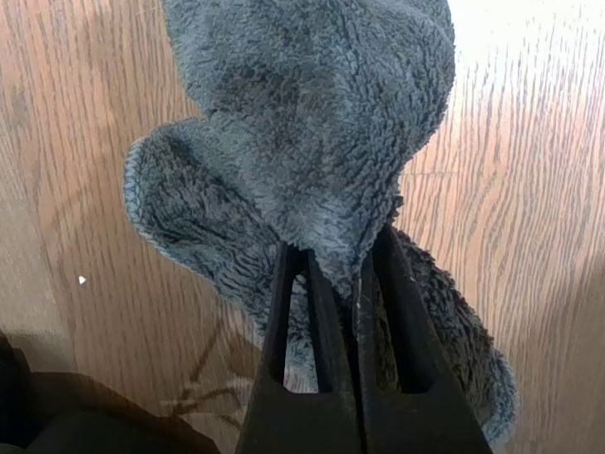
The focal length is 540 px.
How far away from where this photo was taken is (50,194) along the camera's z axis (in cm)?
47.8

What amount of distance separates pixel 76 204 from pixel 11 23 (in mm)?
156

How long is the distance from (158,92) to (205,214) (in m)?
0.324

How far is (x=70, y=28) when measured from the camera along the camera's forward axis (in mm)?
422

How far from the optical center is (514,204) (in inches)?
18.87

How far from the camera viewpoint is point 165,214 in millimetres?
148

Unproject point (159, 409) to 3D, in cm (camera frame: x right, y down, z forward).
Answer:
(-15.6, 20.1, 57.1)

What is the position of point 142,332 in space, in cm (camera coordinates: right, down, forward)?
(-16.3, 10.9, 53.5)

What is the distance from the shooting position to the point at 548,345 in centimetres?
53.8

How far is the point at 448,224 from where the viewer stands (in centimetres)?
48.7

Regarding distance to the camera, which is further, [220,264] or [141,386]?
[141,386]

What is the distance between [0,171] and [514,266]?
479 mm

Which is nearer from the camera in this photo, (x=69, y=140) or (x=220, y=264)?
(x=220, y=264)

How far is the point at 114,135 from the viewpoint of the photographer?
45.6 cm

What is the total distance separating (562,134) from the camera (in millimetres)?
455

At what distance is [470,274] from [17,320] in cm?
45.5

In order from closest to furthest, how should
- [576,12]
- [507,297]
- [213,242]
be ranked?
1. [213,242]
2. [576,12]
3. [507,297]
